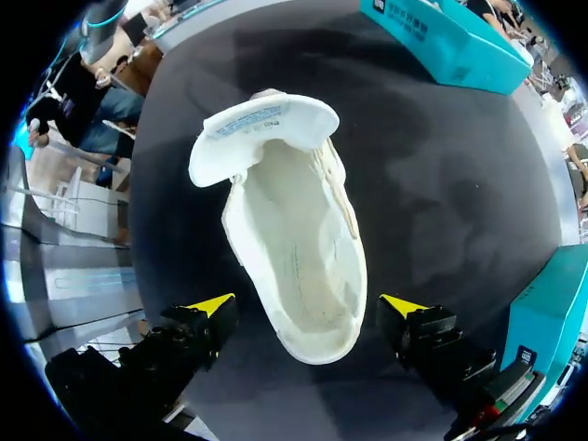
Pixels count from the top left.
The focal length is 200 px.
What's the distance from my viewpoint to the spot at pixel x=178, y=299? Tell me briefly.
Maybe 24.9 centimeters.
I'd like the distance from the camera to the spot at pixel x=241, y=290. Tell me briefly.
The camera is 23.2 centimeters from the spot at pixel x=241, y=290.
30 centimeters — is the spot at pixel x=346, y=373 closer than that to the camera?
yes
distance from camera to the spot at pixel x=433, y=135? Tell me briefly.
That's 21.1 centimeters.
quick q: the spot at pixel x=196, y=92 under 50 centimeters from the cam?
yes
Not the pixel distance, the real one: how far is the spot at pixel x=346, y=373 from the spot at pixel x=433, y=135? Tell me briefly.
Around 35.5 centimeters, point to point.
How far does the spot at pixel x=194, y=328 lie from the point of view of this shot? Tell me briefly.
It's roughly 6.5 centimeters from the lens.
